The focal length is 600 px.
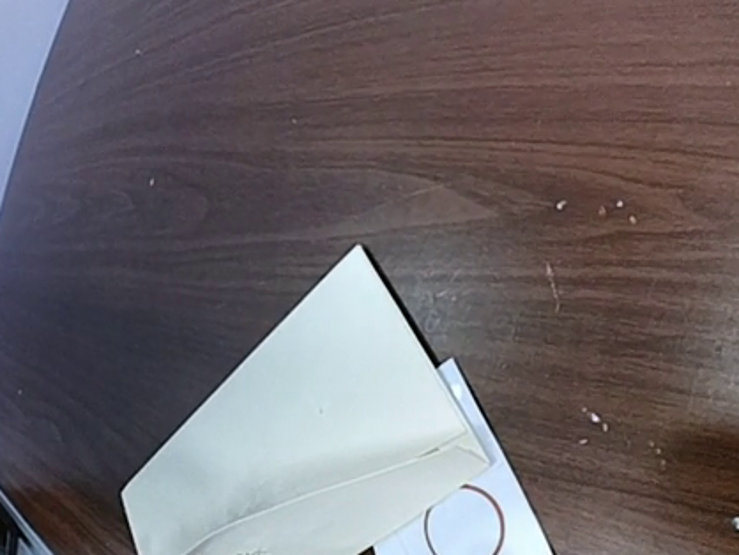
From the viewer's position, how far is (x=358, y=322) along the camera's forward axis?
25.2cm

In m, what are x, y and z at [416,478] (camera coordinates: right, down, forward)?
(0.018, 0.075, 0.218)

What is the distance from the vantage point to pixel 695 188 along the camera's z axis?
179 mm

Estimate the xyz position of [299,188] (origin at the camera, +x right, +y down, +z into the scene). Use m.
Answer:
(-0.034, -0.044, 0.294)

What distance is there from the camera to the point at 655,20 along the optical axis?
198mm

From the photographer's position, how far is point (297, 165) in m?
0.299

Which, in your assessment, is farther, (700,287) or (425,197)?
(425,197)

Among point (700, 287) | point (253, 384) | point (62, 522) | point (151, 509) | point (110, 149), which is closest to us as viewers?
point (700, 287)

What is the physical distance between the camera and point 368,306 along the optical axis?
0.251 metres

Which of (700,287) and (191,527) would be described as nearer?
(700,287)

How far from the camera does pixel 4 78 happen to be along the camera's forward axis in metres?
0.643

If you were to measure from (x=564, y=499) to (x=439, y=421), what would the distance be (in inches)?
2.22

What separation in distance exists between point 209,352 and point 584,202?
0.204 m

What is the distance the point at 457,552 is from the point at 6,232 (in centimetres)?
59.9

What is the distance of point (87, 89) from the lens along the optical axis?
0.514 meters

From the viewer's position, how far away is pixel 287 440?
262 mm

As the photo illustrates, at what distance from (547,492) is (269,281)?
167mm

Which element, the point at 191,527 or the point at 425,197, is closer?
the point at 425,197

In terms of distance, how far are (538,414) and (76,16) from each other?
26.50 inches

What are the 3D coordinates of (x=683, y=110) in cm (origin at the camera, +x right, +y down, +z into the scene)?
(11.0, -6.0, 18.7)

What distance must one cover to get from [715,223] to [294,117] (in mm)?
213

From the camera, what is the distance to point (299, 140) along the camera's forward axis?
302mm

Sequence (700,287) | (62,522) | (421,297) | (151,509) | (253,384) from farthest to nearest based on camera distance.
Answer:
(62,522) → (151,509) → (253,384) → (421,297) → (700,287)
